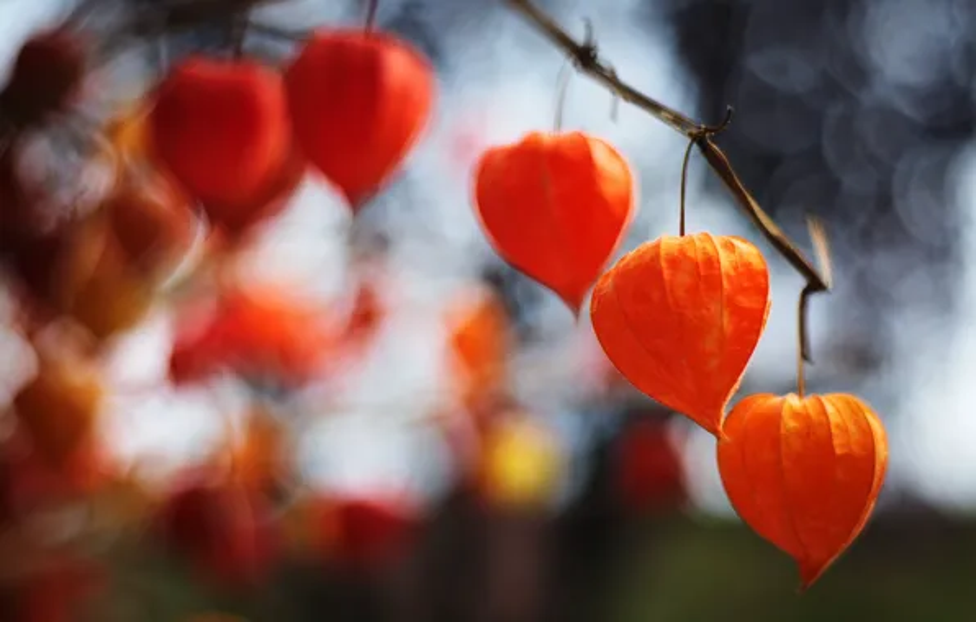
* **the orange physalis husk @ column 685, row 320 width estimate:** 4.2 centimetres
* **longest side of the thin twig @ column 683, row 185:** 2.5 centimetres
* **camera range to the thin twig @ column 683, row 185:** 46.2 centimetres
